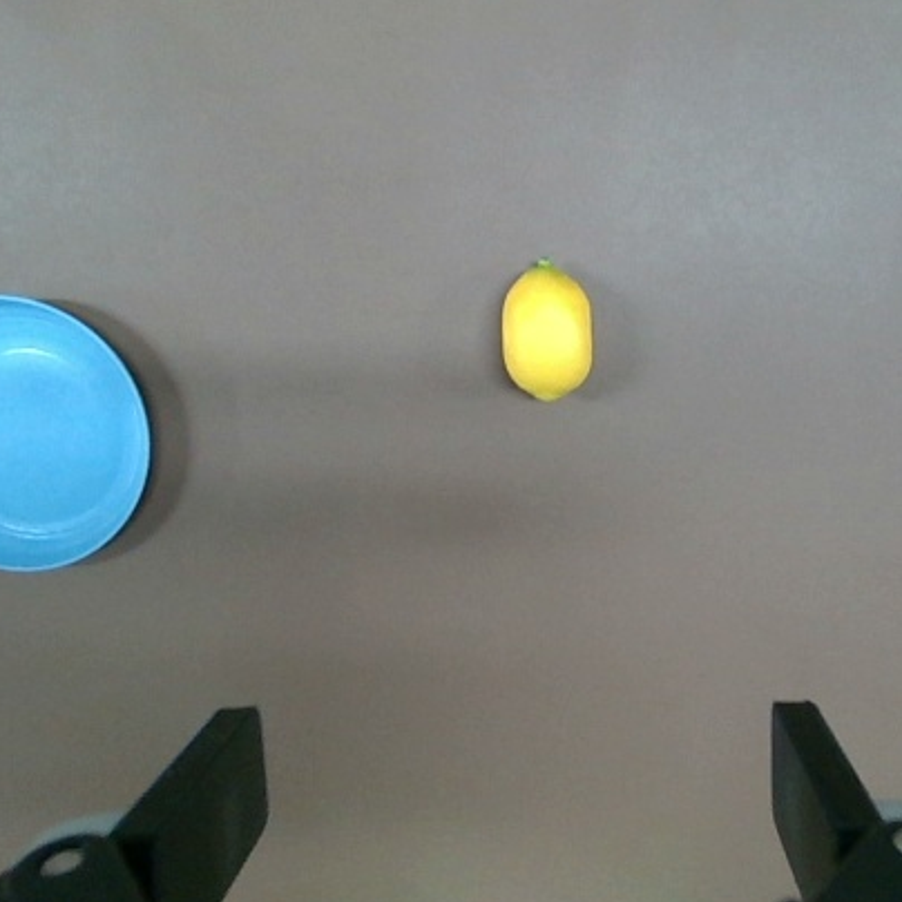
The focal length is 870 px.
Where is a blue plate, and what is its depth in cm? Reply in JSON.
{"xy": [7, 414], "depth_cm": 61.7}
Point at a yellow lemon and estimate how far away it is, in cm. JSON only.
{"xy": [543, 309], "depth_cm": 54.5}
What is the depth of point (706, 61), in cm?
57.8
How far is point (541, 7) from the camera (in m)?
0.575
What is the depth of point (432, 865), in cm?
67.5
